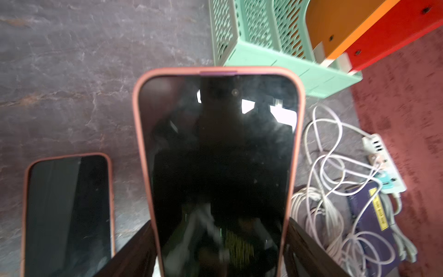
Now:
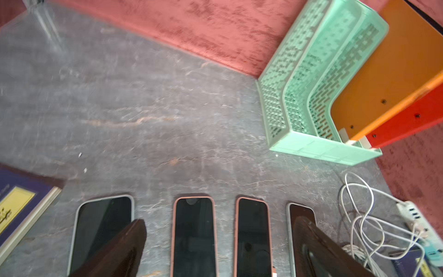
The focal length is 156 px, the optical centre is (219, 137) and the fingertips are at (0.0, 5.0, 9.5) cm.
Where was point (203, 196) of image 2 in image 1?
[95, 152]
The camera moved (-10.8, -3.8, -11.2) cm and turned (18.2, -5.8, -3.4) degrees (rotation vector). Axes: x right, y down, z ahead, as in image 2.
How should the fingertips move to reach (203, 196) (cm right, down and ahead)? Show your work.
In image 1: (95, 152)
Lens distortion: small
With the camera's turn undone = (95, 152) rotated by (-18.2, 5.8, 3.4) degrees = (109, 195)
Disparity in x = 109 − 203 = -94 px
Pixels from centre = 109 − 219 = -110 px
Depth = (focal length × move right − pixels from centre × move ahead) / disparity = (156 × (-10.8) − (-110) × (-11.2)) / (-94) = (-1684.8 − 1232) / (-94) = -2916.8 / (-94) = 31.0 cm
Right of the camera ≈ -3.2 cm
Down from the camera ≈ 11.1 cm
From the fingertips = (right, down, depth) − fingertips = (-3.2, 11.1, 31.0) − (0.0, 5.0, 9.5) = (-3.2, 6.1, 21.5) cm
Between the fingers? no
